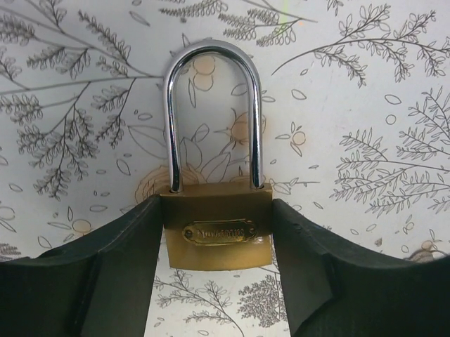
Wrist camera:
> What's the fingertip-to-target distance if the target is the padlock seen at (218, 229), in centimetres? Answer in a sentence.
Distance from the claw tips to the padlock seen at (218, 229) is estimated at 1.4 cm.
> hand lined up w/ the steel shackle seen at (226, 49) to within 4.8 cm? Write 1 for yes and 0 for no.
0
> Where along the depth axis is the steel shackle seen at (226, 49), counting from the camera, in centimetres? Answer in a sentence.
The scene depth at the steel shackle seen at (226, 49) is 12.7 cm.
